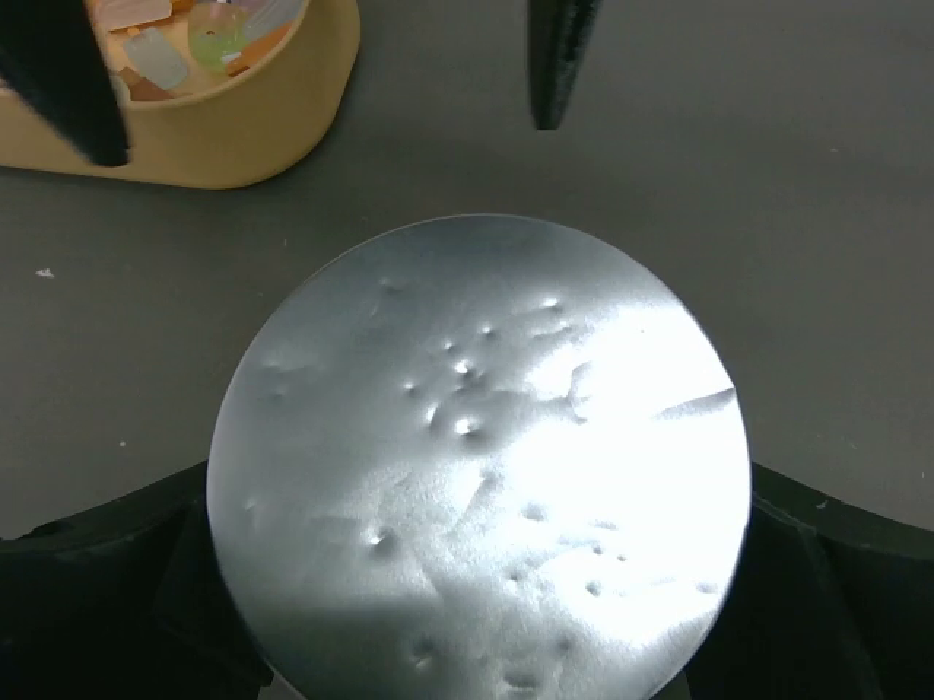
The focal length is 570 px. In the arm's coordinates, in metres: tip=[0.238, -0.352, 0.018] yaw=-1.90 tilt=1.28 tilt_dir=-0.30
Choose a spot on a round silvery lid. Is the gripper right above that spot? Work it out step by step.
Round silvery lid: pixel (477, 473)
Where the gripper would land: (478, 424)
Error right in the picture ≈ 0.007 m
Error up in the picture ≈ -0.025 m
Picture right, in the arm's axes = (cos(yaw), sin(yaw)) = (cos(-1.90), sin(-1.90)) = (-0.323, -0.946)
Picture up, in the arm's axes = (-sin(yaw), cos(yaw)) = (0.946, -0.323)
Move = error right × picture right + error up × picture up = 0.007 × (-0.323, -0.946) + (-0.025) × (0.946, -0.323) = (-0.026, 0.001) m
New position = tip + move = (0.238, -0.352) + (-0.026, 0.001) = (0.212, -0.351) m
Distance to move = √((-0.026)² + 0.001²) = 0.026 m
Lined up (within 0.02 m)? 0.026 ≥ 0.02, so no
